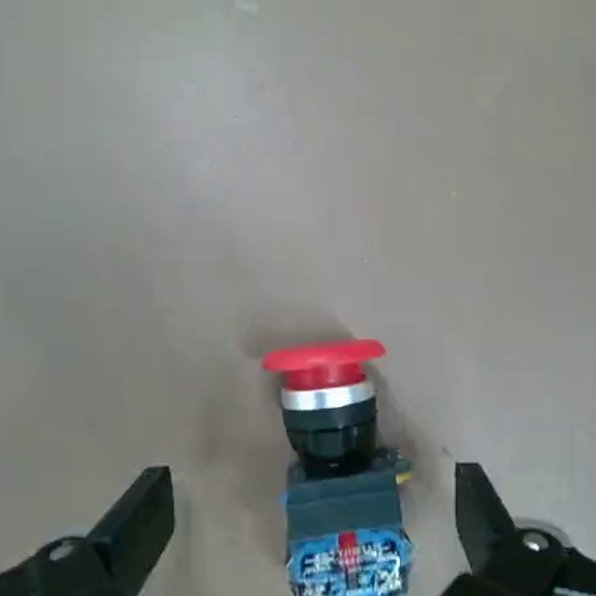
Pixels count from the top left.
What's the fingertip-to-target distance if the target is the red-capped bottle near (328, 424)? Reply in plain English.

Straight-line range from the fingertips to the red-capped bottle near (328, 424): 26 millimetres.

